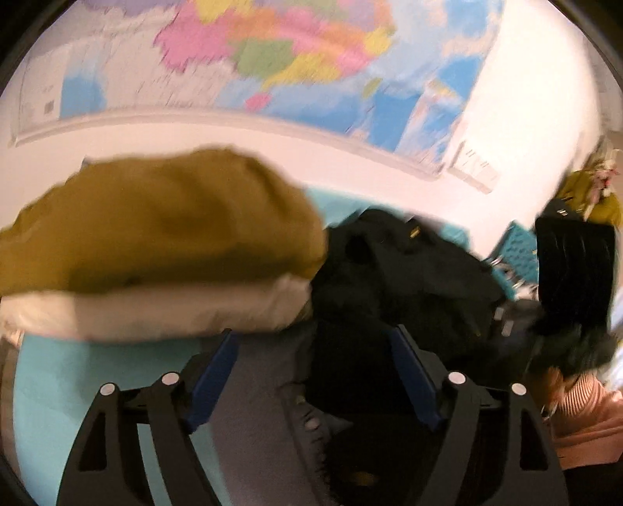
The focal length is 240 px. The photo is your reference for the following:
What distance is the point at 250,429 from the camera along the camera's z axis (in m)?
0.155

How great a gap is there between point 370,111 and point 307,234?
11.46 inches

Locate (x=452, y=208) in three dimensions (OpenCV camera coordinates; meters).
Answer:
(0.391, -0.165, 0.556)

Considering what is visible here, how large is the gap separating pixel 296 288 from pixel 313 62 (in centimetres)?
32.5

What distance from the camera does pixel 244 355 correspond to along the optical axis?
20.2 cm

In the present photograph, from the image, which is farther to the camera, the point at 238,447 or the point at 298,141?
the point at 298,141

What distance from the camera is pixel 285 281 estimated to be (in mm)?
207

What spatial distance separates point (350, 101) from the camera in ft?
1.044

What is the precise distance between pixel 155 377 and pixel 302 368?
13.3 centimetres

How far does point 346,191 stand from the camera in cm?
44.7

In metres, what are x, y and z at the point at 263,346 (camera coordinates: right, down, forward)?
(-0.042, 0.073, 0.215)

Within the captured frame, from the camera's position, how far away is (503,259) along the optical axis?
0.750 meters

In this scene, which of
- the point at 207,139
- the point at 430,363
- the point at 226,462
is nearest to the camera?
the point at 430,363

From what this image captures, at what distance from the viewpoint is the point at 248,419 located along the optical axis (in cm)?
16.1

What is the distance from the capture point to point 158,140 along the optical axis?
277 mm

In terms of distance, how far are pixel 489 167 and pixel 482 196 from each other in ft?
0.325

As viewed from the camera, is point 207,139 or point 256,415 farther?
point 207,139
